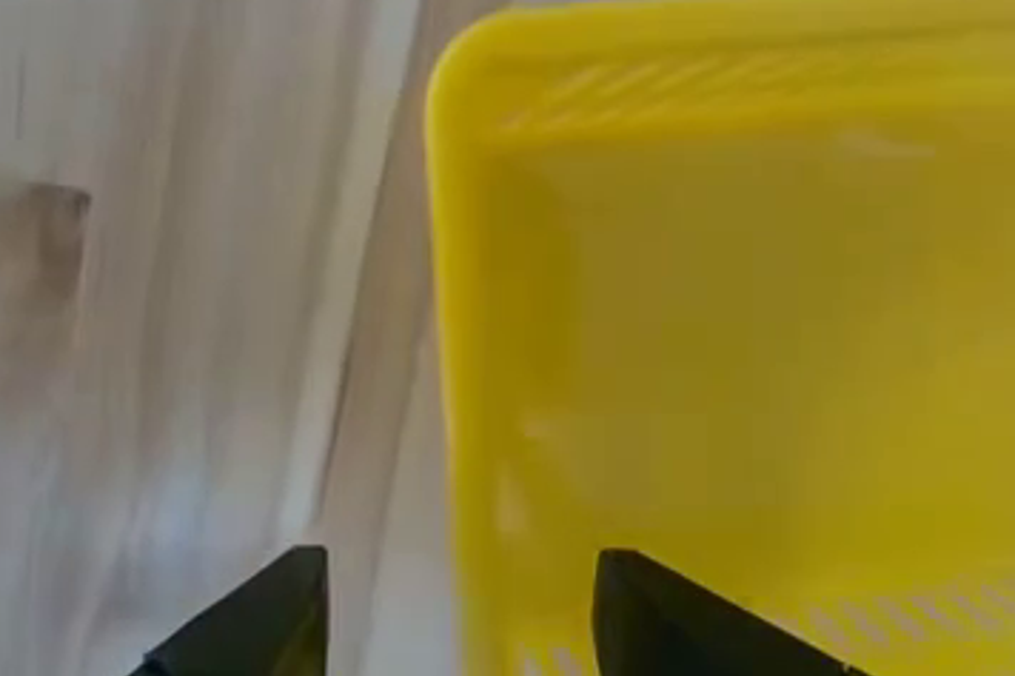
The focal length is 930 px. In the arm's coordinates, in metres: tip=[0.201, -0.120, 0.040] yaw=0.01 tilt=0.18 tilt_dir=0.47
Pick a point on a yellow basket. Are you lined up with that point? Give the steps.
Yellow basket: pixel (865, 226)
Going straight down, the gripper lands at: (399, 453)
Gap right in the image ≈ 0.079 m
Gap up in the image ≈ 0.039 m
Image right, in the arm's axes = (cos(yaw), sin(yaw)) = (cos(0.01), sin(0.01)) = (1.000, 0.010)
Image up, in the arm's axes = (-sin(yaw), cos(yaw)) = (-0.010, 1.000)
Move = gap right × image right + gap up × image up = 0.079 × (1.000, 0.010) + 0.039 × (-0.010, 1.000) = (0.079, 0.040) m
Target = tip + move = (0.201, -0.120) + (0.079, 0.040) = (0.280, -0.080) m
Distance to move = √(0.079² + 0.040²) = 0.089 m
Lined up (within 0.02 m)? 0.089 ≥ 0.02, so no
